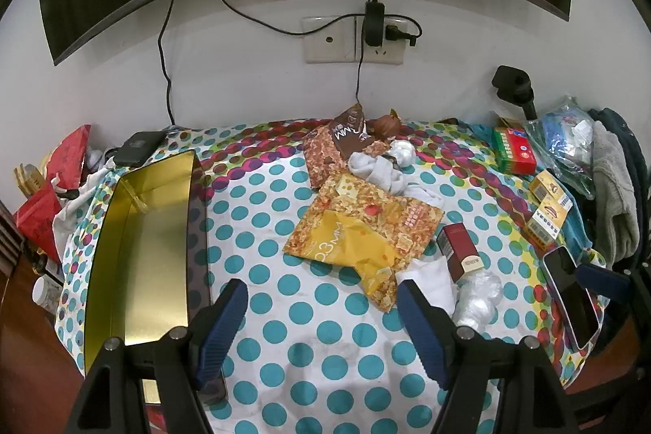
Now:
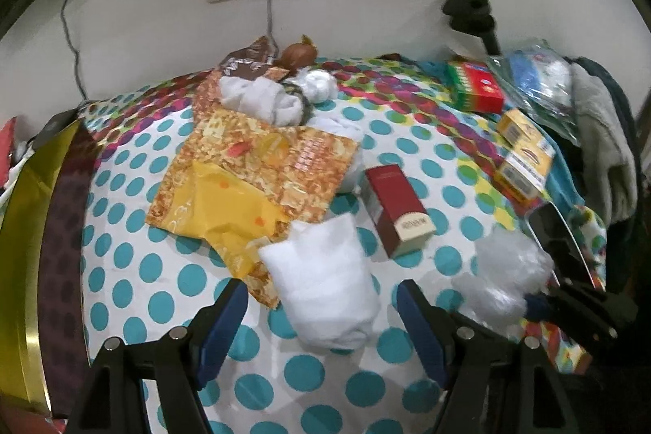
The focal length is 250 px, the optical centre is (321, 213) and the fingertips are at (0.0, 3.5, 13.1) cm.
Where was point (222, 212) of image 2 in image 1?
[364, 251]
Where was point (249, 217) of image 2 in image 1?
[379, 254]
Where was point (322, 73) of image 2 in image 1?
[406, 143]
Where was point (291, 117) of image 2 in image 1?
[399, 188]
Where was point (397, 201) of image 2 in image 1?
[462, 247]
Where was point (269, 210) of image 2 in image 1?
[389, 250]
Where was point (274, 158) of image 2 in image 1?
[393, 218]
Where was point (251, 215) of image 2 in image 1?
[380, 253]
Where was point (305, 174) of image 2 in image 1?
[411, 228]
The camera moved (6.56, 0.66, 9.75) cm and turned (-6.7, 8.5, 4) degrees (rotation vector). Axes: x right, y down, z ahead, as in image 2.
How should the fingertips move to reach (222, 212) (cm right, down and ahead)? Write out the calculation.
In image 1: (364, 251)
Lens distortion: small
Corrected for the turn = (364, 251) rotated by (6.7, -8.5, -4) degrees = (328, 219)
Disparity in x = 328 - 222 = 106 px
Pixels from centre = 328 - 321 = 7 px
Depth = (focal length * move right - pixels from centre * move ahead) / disparity = (250 * 6.56 - 7 * 9.75) / 106 = (1640 - 68.25) / 106 = 1571.75 / 106 = 14.8 cm
Right of the camera: about -6.2 cm
Down from the camera: about 0.0 cm
Offset = (right, down, depth) - fingertips = (-6.2, 0.0, 14.8) - (0.0, 3.5, 13.1) = (-6.2, -3.5, 1.7) cm
Is that point where the fingertips would close? no
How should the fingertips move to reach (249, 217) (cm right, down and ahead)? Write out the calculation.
In image 1: (379, 254)
Lens distortion: small
Corrected for the turn = (379, 254) rotated by (6.7, -8.5, -4) degrees = (342, 221)
Disparity in x = 342 - 249 = 93 px
Pixels from centre = 342 - 321 = 21 px
Depth = (focal length * move right - pixels from centre * move ahead) / disparity = (250 * 6.56 - 21 * 9.75) / 93 = (1640 - 204.75) / 93 = 1435.25 / 93 = 15.4 cm
Right of the camera = (x - centre x) * depth / focal length = (249 - 321) * 15.4 / 250 = -4.4 cm
Down from the camera = (y - centre y) * depth / focal length = (217 - 213) * 15.4 / 250 = 0.2 cm
Offset = (right, down, depth) - fingertips = (-4.4, 0.2, 15.4) - (0.0, 3.5, 13.1) = (-4.4, -3.3, 2.3) cm
Is that point where the fingertips would close? no
